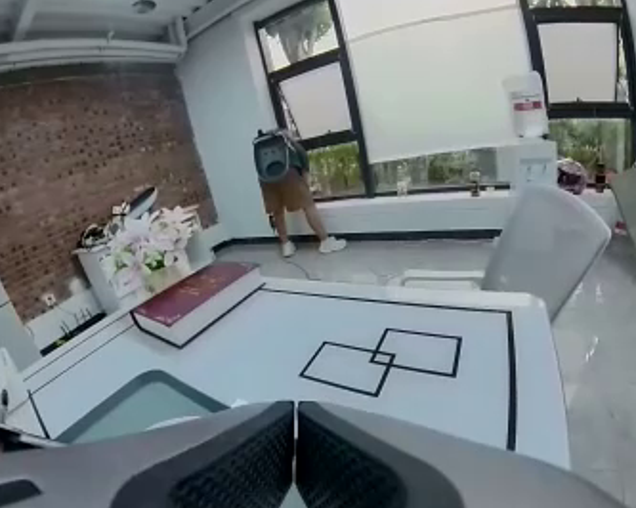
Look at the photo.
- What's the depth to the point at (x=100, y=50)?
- In this image, the depth of the point at (x=100, y=50) is roughly 2.07 m.
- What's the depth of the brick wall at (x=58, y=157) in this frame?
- Looking through the camera, the brick wall at (x=58, y=157) is about 2.07 m away.
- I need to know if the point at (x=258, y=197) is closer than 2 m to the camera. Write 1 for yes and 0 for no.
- 0
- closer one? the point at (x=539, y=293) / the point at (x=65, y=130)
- Looking at the point at (x=539, y=293) and the point at (x=65, y=130), the camera sits closer to the point at (x=539, y=293).
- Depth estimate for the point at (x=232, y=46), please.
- Looking through the camera, the point at (x=232, y=46) is about 2.78 m away.
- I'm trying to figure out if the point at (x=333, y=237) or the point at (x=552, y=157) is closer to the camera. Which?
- Between the point at (x=333, y=237) and the point at (x=552, y=157), the one more in the foreground is the point at (x=552, y=157).
